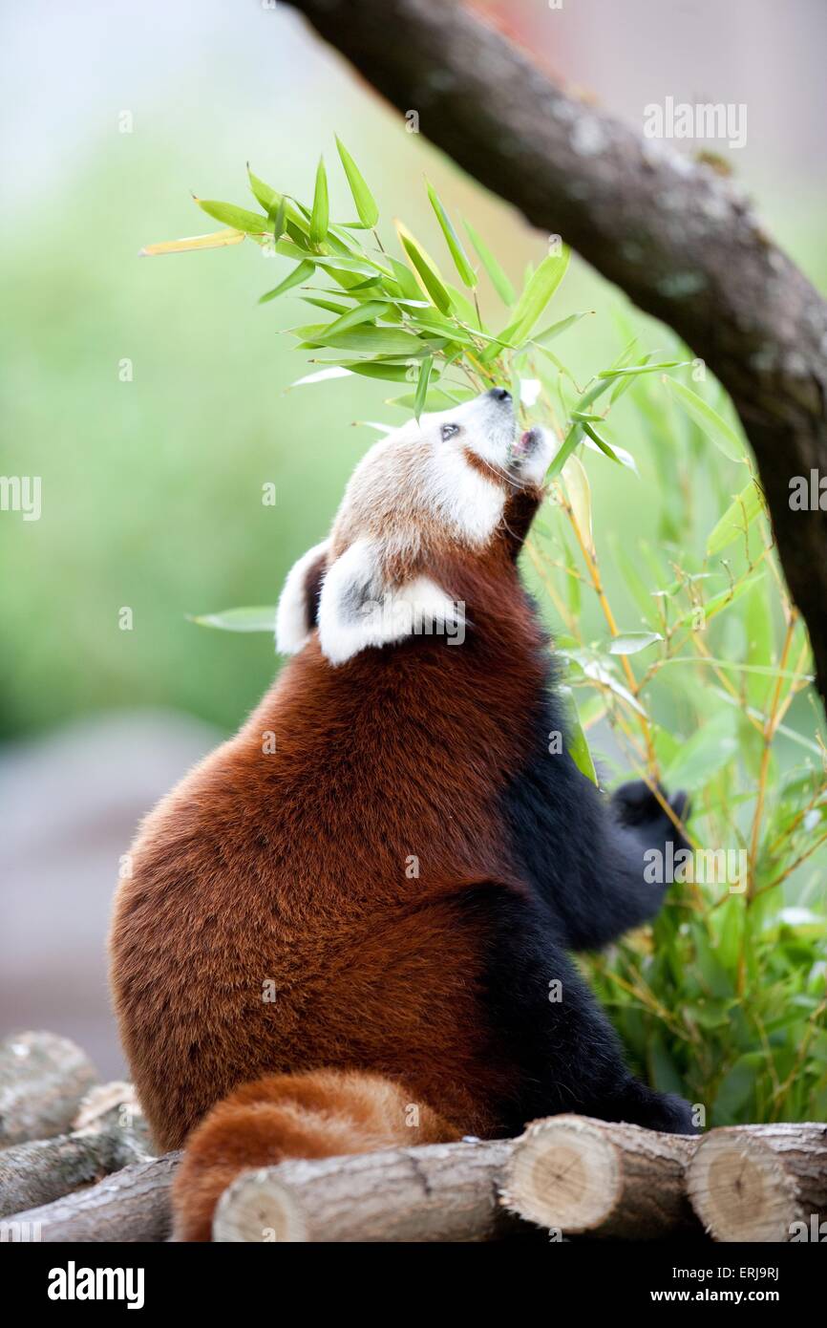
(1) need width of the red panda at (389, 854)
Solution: 32.8 cm or so.
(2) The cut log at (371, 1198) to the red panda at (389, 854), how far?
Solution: roughly 24.1 cm
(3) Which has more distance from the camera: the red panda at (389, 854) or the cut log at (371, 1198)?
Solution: The red panda.
